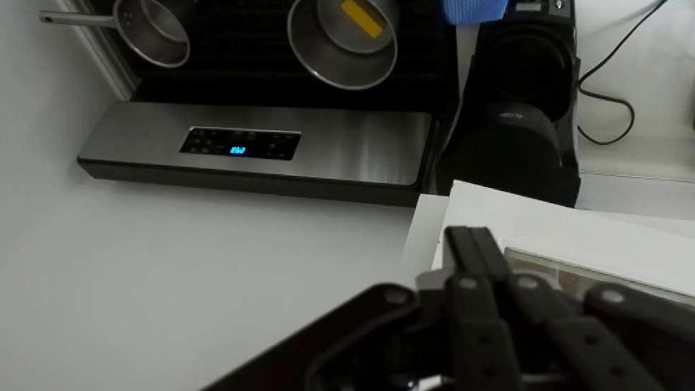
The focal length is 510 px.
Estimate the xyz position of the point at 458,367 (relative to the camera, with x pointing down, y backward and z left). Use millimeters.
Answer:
(30, -89, -19)

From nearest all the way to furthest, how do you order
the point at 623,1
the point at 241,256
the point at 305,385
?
1. the point at 305,385
2. the point at 623,1
3. the point at 241,256

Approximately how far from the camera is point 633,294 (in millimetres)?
115

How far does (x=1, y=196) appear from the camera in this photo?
1082mm

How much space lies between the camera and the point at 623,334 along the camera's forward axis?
10.9cm

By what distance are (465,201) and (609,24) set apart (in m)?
0.505

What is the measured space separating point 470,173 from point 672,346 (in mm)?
658

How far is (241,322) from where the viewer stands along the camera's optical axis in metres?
0.910

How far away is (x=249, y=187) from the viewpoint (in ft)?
3.284

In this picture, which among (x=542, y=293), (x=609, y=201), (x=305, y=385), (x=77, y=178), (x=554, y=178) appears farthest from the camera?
(x=77, y=178)

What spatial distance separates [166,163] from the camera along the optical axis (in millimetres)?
1057

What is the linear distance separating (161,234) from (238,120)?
11.09 inches

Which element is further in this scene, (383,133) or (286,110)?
(286,110)

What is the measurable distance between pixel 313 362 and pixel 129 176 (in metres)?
1.133

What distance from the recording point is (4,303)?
1.062 m

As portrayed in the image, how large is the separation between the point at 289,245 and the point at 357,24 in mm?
424

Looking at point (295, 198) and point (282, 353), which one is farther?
point (295, 198)

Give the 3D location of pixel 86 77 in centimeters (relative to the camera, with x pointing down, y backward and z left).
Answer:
(-26.7, -120.4, 58.9)

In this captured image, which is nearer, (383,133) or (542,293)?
(542,293)

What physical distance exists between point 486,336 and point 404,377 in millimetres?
33

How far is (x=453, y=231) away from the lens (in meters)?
0.162

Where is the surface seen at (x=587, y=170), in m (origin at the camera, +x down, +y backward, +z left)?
(-0.047, -0.944, -0.451)

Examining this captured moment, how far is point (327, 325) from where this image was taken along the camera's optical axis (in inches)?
4.29
